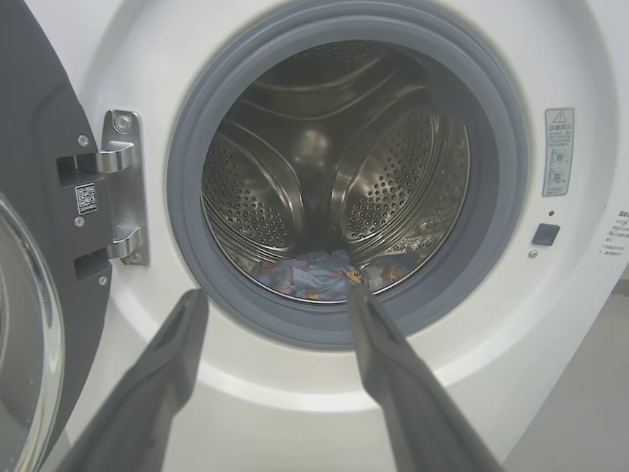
Between pixel (197, 446) and pixel (319, 151), the greater distance from the camera belongs to pixel (319, 151).
Between pixel (53, 36) and pixel (459, 72), the nearer to the camera turns out to be pixel (53, 36).
Pixel (471, 392) sits 416 millimeters from the camera.
The z-distance from the camera to pixel (14, 35) is 159 millimeters.
Pixel (323, 413) appears at a camera distance of 406 millimeters.
